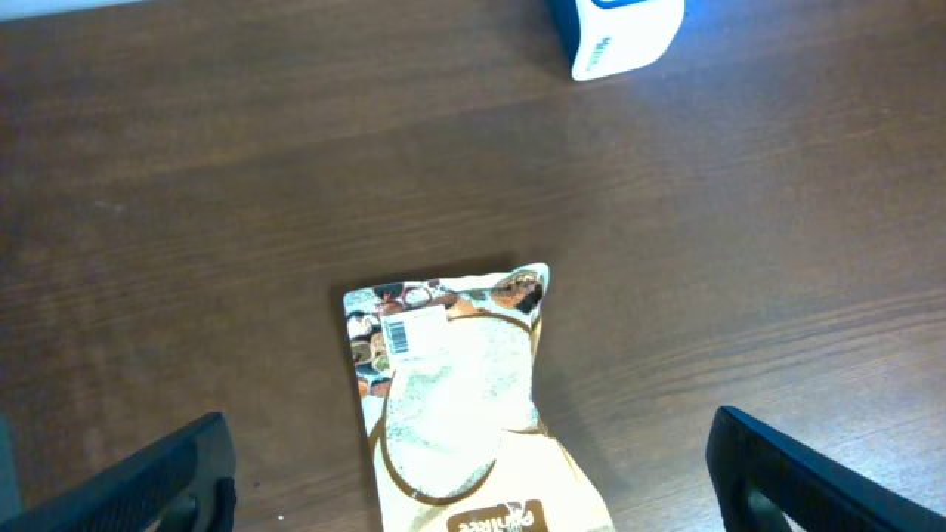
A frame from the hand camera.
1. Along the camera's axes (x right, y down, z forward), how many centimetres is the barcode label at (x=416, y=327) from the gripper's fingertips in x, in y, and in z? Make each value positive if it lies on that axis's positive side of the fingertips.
-4.3, 1.1, 26.3
